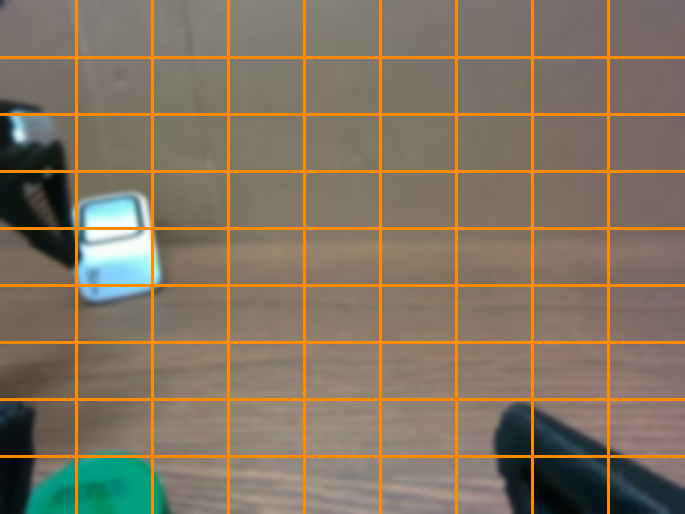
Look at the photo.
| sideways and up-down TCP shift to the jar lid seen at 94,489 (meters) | left: 0.082 / down: 0.109 |
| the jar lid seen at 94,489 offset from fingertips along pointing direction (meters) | 0.071 |
